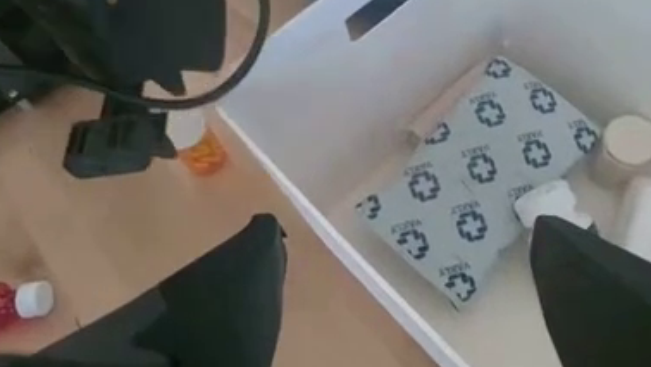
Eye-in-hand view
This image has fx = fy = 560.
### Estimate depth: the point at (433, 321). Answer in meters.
It's 0.450 m away.

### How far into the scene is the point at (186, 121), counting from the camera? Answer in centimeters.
I'd estimate 51.7 cm.

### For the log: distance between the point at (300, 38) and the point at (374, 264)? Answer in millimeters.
About 210 mm.

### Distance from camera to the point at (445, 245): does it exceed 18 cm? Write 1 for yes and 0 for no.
1

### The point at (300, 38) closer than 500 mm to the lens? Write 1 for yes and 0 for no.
1

